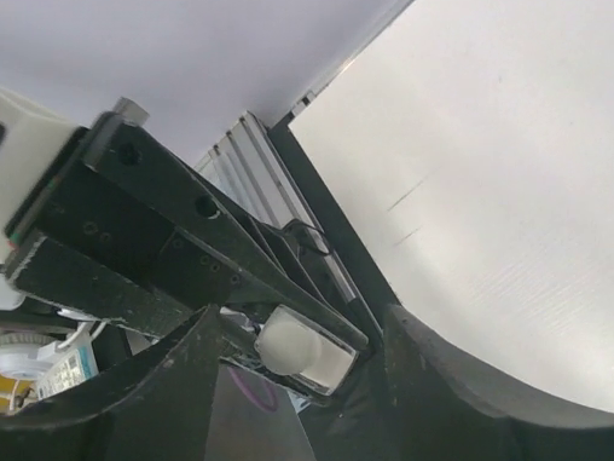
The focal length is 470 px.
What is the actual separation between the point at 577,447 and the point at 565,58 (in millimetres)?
514

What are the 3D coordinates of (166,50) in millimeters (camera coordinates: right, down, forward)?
(-176, -224, 600)

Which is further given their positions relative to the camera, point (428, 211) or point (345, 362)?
point (428, 211)

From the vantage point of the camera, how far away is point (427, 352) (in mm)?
100

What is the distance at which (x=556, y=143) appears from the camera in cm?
44.5

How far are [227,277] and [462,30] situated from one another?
0.46 meters

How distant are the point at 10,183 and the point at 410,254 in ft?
1.30

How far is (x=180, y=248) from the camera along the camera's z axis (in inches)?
7.93

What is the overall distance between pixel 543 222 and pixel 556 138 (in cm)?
8.2

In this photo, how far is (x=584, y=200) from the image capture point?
0.42 m

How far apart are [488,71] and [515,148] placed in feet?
0.32

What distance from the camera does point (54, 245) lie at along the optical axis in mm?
156

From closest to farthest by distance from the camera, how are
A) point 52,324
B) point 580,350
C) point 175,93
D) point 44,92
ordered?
point 580,350, point 52,324, point 44,92, point 175,93

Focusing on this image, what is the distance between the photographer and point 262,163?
0.66 meters

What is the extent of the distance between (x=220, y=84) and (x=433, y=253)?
38.2cm

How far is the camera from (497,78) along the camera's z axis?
501 mm

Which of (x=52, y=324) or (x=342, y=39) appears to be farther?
(x=342, y=39)

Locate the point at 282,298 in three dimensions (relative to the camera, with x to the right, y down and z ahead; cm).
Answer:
(-1.0, 2.6, 18.0)

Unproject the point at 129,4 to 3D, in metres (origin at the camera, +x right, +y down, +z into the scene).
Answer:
(-0.200, -0.255, 0.544)

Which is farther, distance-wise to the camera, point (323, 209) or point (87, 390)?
point (323, 209)

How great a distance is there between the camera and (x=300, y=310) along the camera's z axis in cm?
18.0

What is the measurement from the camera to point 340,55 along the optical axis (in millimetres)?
671

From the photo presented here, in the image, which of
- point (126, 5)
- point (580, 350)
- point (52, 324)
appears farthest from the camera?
point (126, 5)
